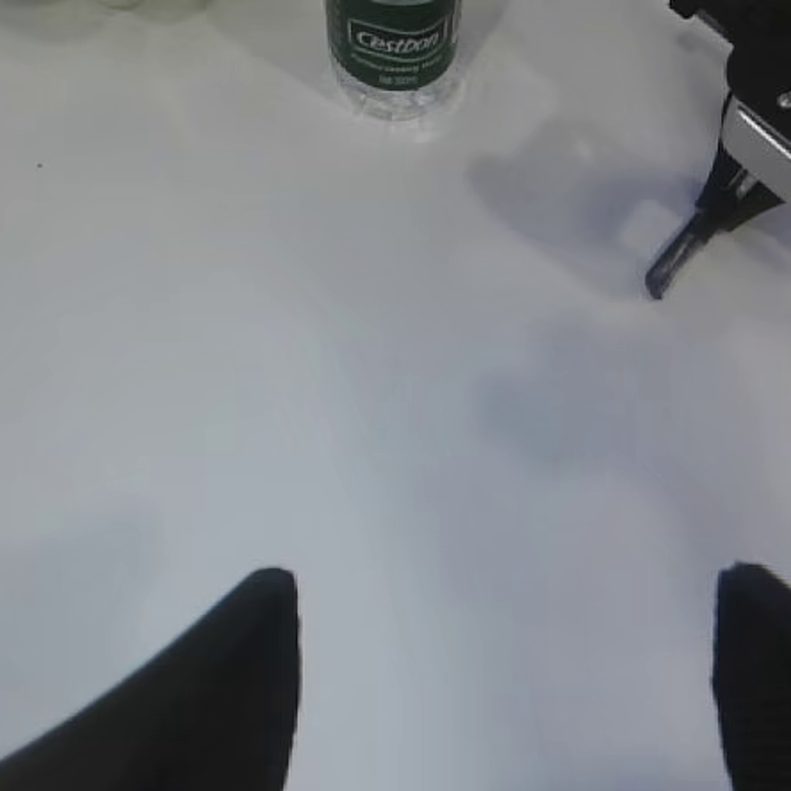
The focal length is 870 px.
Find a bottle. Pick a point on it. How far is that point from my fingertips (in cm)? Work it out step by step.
Where the fingertips would meet: at (508, 628), depth ≈ 12.0 cm
Bottle: at (391, 45), depth ≈ 37.1 cm
Forward = object depth - fingertip depth = 37.1 - 12.0 = 25.1 cm
Right of the fingertips ≈ -4.5 cm
Down from the fingertips ≈ -18.0 cm
Straight-line distance = sqrt(forward^2 + right^2 + down^2) = sqrt(25.1^2 + (-4.5)^2 + (-18.0)^2) = 31.2 cm
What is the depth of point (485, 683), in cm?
34.7
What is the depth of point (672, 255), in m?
0.408
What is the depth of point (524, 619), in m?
0.356
